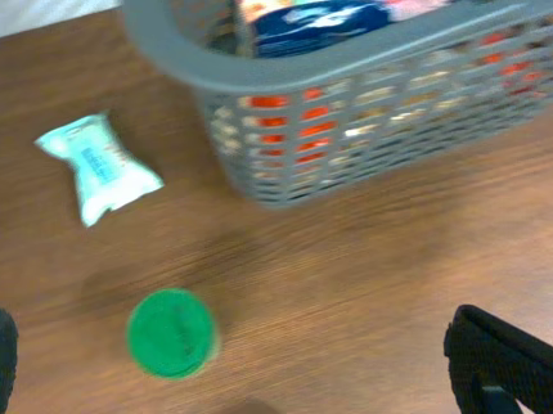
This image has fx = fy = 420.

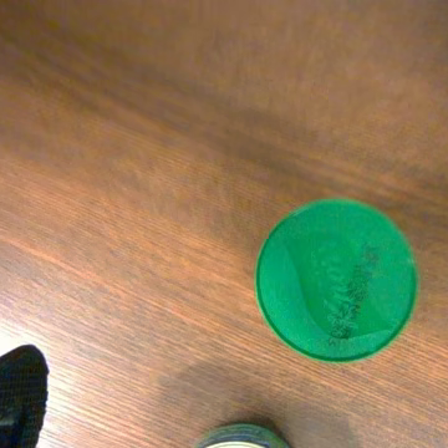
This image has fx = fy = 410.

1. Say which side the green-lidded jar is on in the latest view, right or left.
right
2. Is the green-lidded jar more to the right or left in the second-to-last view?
left
